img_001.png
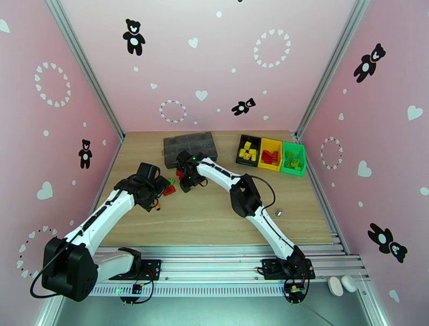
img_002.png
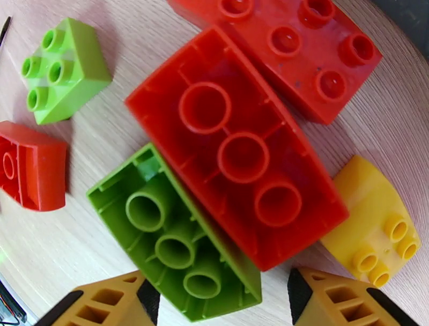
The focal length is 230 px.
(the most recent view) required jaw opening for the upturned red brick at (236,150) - 31 mm
